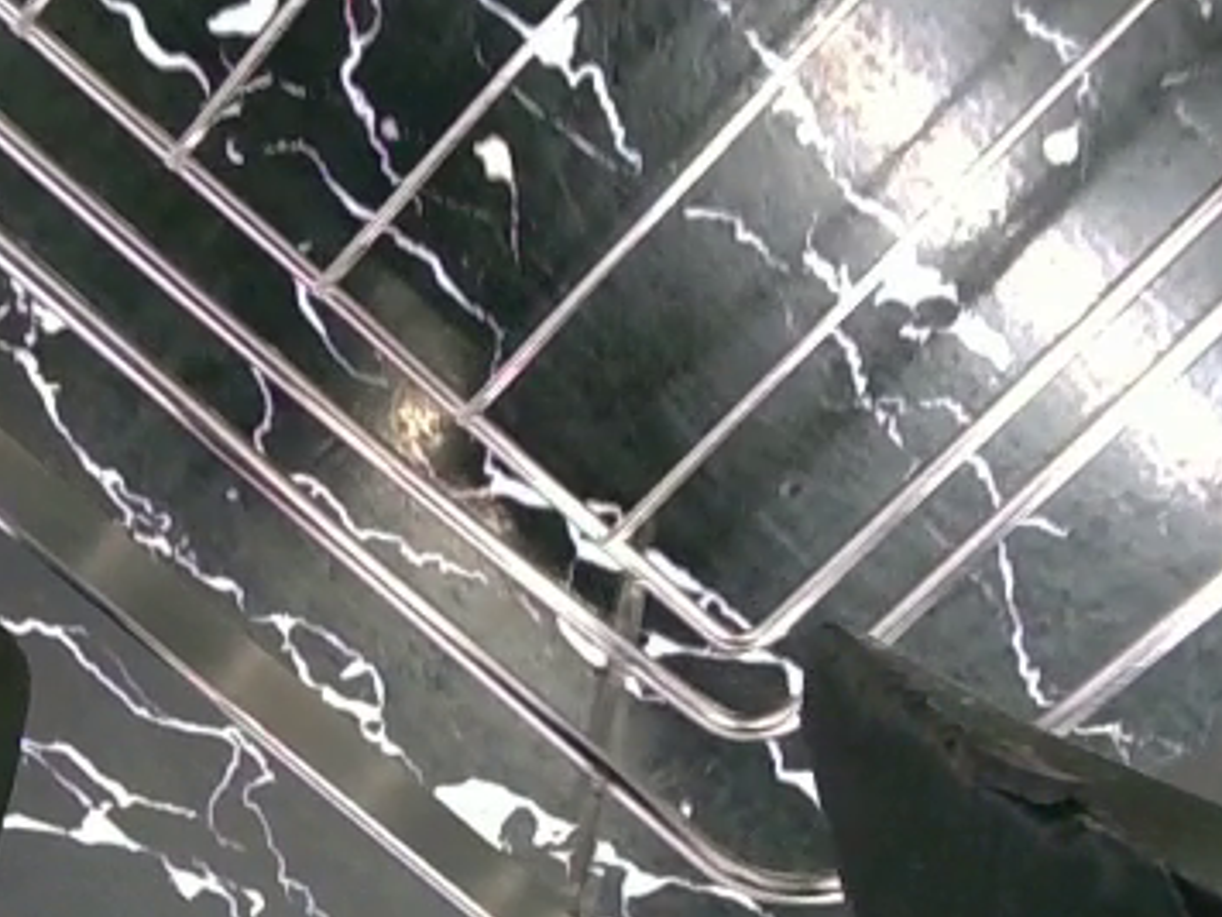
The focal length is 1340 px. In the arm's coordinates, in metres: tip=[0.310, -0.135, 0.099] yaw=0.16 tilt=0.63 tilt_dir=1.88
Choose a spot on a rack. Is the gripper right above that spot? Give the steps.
Rack: pixel (739, 719)
Spot straight below the gripper: (480, 470)
Offset right in the image ≈ 0.049 m
Offset up in the image ≈ -0.044 m
Image right, in the arm's axes = (cos(yaw), sin(yaw)) = (cos(0.16), sin(0.16)) = (0.987, 0.159)
Image up, in the arm's axes = (-sin(yaw), cos(yaw)) = (-0.159, 0.987)
Move = offset right · image right + offset up · image up = 0.049 · (0.987, 0.159) + (-0.044) · (-0.159, 0.987) = (0.055, -0.036) m
Target = tip + move = (0.310, -0.135) + (0.055, -0.036) = (0.365, -0.171) m
Length of the move = √(0.055² + (-0.036)²) = 0.066 m
Lined up (within 0.02 m)? 0.066 ≥ 0.02, so no
